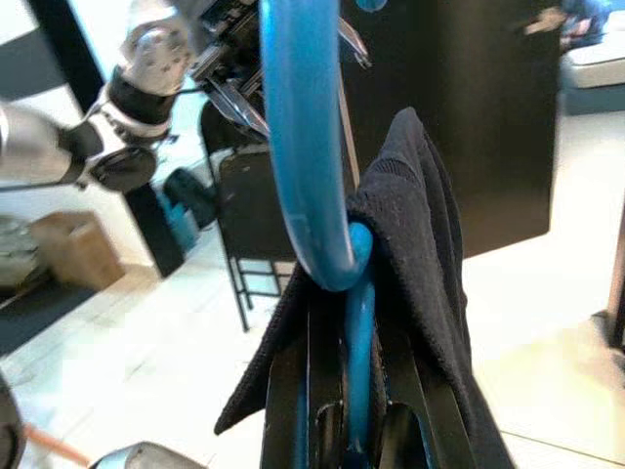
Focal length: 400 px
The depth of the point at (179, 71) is 315 mm.
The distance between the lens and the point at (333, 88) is 60 mm.
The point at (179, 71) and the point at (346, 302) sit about 300 mm from each other.
